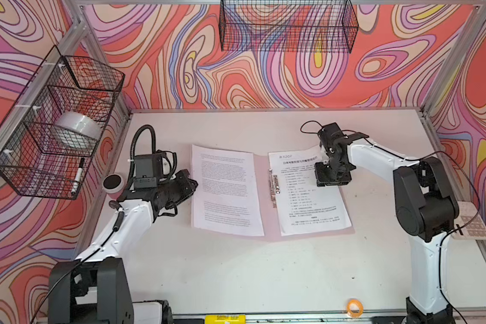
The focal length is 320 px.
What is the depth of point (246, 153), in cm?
107.7
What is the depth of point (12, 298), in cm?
69.7
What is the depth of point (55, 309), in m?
0.417
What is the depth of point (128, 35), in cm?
102.5
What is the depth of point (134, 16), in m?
0.984
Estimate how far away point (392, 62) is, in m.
1.137
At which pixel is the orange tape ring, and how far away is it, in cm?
(352, 302), 79.2 cm
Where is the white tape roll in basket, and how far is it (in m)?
(79, 130), 0.739 m
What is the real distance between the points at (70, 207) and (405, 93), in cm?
122.4
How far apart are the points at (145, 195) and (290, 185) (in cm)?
50.3
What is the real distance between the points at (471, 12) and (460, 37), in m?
0.082
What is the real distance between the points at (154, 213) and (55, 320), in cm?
25.0
